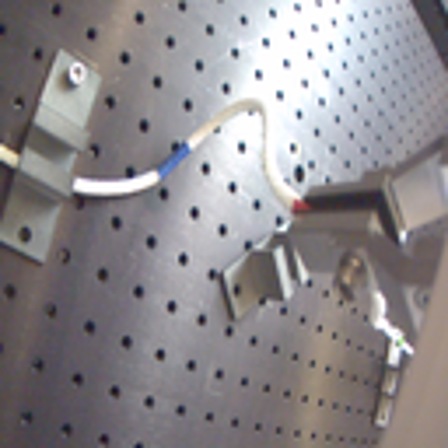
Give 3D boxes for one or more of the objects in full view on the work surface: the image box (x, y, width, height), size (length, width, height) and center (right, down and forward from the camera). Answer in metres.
gray metal bracket: [224, 228, 84, 90]; [0.071, 0.039, 0.029]; [0.036, 0.026, 0.269] m

